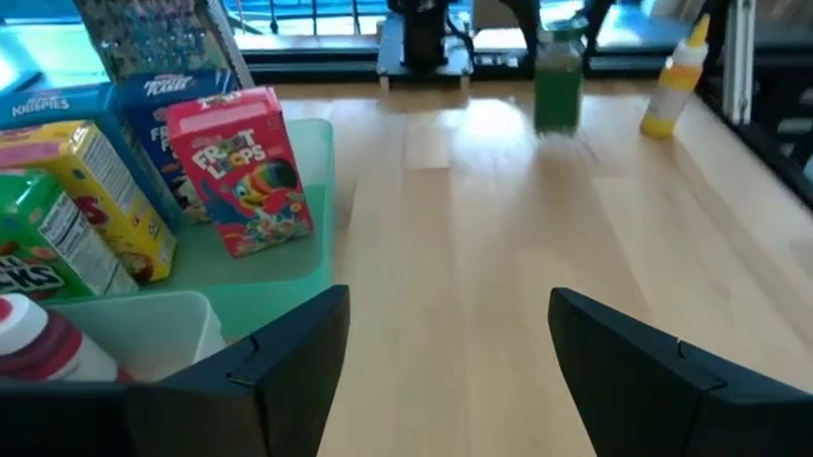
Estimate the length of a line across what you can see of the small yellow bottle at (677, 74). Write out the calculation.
Actual span ~ 3.6 cm
Endpoints: (664, 68), (696, 84)
Apparent span = sqrt((696 - 664)**2 + (84 - 68)**2) = 36 px
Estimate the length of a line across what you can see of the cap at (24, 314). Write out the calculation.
Actual span ~ 2.5 cm
Endpoints: (24, 296), (24, 347)
Apparent span = 347 - 296 = 51 px
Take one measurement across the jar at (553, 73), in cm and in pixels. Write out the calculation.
Actual span ~ 4.3 cm
Endpoints: (535, 72), (582, 76)
Apparent span = sqrt((582 - 535)**2 + (76 - 72)**2) = 47 px
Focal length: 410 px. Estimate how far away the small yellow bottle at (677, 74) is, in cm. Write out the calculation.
Distance = focal length * actual span / apparent span = 410 * 3.6 / 36 = 41.0 cm
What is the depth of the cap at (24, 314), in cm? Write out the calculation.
Distance = focal length * actual span / apparent span = 410 * 2.5 / 51 = 20.1 cm
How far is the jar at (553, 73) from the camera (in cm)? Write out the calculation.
Distance = focal length * actual span / apparent span = 410 * 4.3 / 47 = 37.5 cm
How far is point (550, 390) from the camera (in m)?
0.27
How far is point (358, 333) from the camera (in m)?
0.30
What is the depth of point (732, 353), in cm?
28.1
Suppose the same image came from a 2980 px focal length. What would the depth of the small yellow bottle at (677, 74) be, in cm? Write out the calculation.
Distance = focal length * actual span / apparent span = 2980 * 3.6 / 36 = 298.0 cm
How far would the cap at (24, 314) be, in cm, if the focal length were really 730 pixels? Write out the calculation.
Distance = focal length * actual span / apparent span = 730 * 2.5 / 51 = 35.8 cm
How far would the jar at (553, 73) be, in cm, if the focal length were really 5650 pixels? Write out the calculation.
Distance = focal length * actual span / apparent span = 5650 * 4.3 / 47 = 516.9 cm
